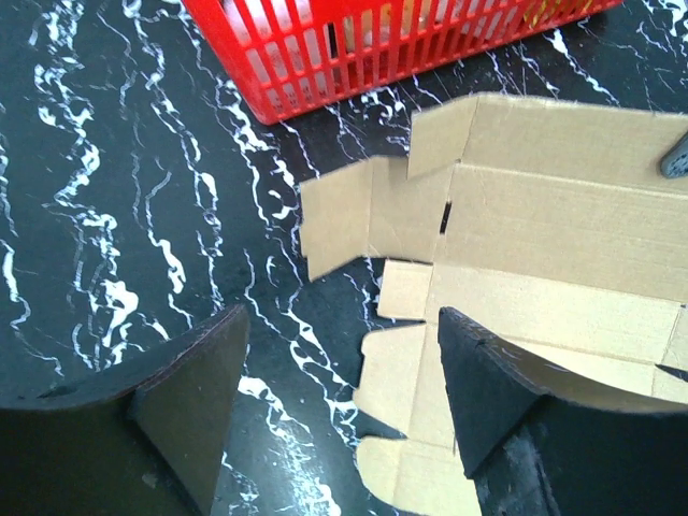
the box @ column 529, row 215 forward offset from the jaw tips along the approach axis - 4.6 inches.
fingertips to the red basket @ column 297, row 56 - 9.7 inches.
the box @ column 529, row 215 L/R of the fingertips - Right.
